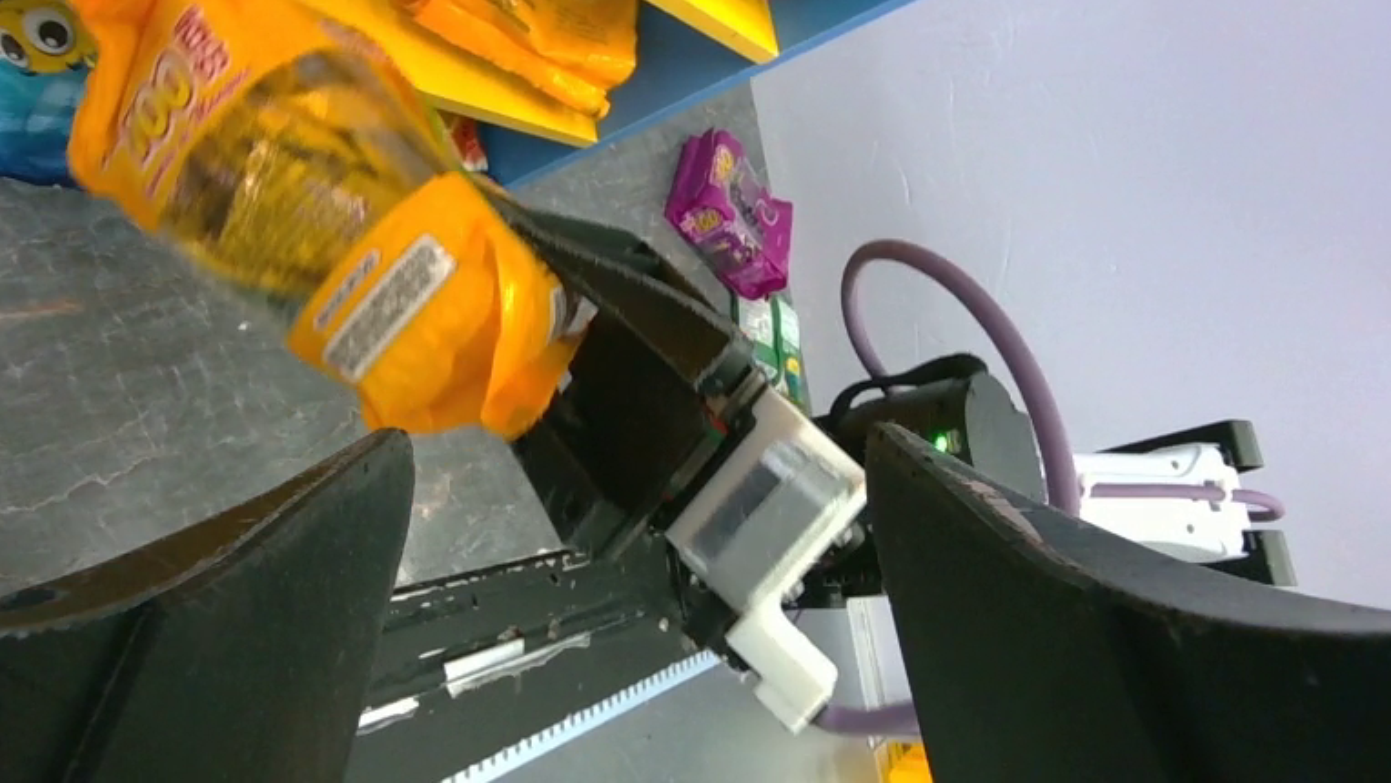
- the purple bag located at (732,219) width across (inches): 6.9
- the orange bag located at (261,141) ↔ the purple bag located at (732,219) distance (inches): 25.4
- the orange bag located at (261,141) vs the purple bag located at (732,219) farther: purple bag
